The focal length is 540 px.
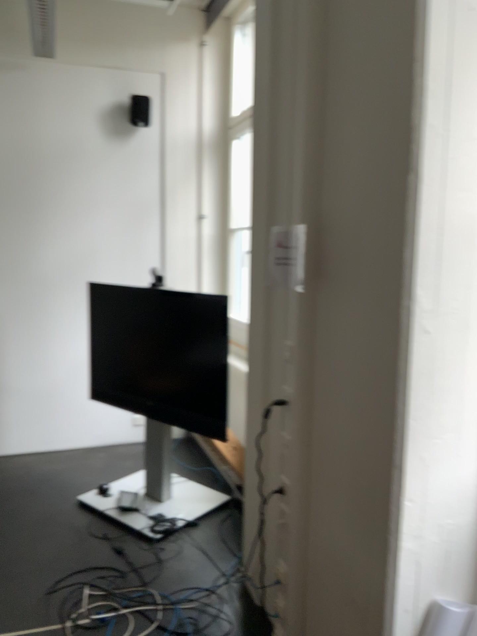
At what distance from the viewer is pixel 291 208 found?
222cm

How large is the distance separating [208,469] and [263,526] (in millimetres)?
1487

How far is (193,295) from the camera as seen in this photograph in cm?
318

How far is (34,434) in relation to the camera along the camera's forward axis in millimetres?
4289

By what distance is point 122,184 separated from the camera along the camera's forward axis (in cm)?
427

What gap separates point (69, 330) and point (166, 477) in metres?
1.45

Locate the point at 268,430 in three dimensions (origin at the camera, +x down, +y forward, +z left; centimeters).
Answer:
(55, 247, -14)

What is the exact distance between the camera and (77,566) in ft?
8.96

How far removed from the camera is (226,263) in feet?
15.1

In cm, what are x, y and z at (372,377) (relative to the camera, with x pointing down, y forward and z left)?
(20, 162, -41)

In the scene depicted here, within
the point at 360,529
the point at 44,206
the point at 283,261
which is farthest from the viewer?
the point at 44,206

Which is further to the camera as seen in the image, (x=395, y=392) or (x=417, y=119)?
(x=395, y=392)

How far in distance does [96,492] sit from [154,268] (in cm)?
178

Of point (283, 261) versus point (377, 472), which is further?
point (283, 261)

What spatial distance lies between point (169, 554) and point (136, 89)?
3.36 meters

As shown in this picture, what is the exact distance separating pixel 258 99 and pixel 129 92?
2.15 meters

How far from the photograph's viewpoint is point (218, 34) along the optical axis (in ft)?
14.2

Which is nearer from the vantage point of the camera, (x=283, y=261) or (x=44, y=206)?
(x=283, y=261)

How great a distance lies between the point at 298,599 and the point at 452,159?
1.66 metres

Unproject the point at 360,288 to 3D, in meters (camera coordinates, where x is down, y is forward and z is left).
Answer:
(-0.07, 1.70, -0.39)

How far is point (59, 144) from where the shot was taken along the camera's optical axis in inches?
161

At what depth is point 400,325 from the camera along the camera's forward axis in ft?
4.81

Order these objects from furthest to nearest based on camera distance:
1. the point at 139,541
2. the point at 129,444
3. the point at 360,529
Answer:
the point at 129,444, the point at 139,541, the point at 360,529
